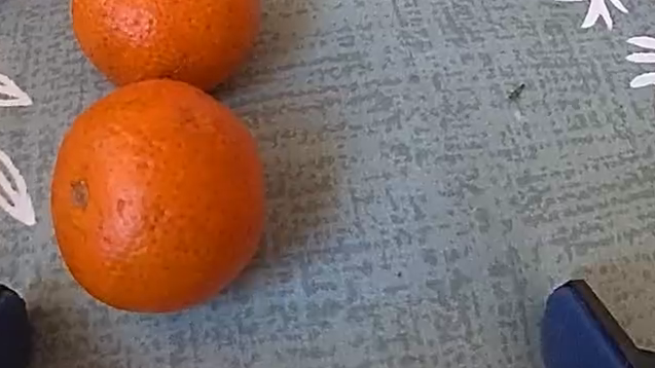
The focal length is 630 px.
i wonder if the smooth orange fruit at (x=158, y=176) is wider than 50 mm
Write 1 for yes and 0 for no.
0

